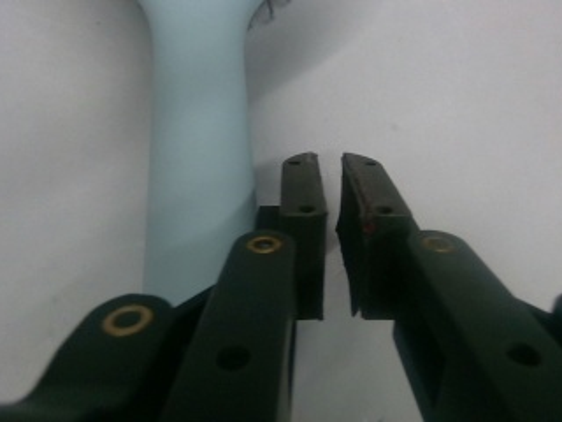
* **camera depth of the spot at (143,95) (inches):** 4.5
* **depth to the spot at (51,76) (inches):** 4.4
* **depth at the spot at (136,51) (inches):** 4.5
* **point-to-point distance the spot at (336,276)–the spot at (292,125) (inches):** 1.9
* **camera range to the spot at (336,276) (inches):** 4.4
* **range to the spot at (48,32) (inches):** 4.5
